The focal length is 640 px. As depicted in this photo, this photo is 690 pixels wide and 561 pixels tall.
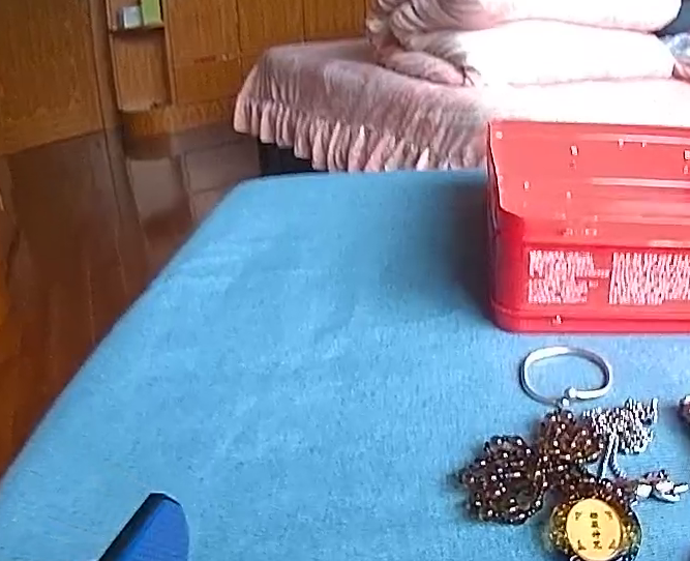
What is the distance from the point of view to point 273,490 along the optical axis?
243 mm

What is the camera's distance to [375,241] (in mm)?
453

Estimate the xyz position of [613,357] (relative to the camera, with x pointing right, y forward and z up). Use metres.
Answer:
(0.135, 0.299, -0.039)

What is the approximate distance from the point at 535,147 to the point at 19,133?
148.03 inches

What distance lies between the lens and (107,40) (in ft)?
11.052

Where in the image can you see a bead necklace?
(595, 526)

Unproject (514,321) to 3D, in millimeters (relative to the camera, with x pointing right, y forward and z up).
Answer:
(88, 323, -21)

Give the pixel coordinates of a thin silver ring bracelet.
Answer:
(567, 377)

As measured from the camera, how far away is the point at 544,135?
1.603ft

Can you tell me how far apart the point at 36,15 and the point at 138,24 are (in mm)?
748

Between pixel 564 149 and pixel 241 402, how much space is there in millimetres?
343

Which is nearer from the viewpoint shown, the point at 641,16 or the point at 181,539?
the point at 181,539

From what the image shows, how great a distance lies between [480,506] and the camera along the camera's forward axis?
21.9cm

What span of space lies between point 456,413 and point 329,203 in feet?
0.961

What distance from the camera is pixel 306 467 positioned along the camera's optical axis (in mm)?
253

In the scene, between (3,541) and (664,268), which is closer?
(3,541)

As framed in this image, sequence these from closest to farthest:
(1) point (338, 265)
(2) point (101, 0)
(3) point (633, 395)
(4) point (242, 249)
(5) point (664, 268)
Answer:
(3) point (633, 395), (5) point (664, 268), (1) point (338, 265), (4) point (242, 249), (2) point (101, 0)

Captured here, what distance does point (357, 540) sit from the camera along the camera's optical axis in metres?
0.215

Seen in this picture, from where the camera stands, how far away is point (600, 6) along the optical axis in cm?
124.1
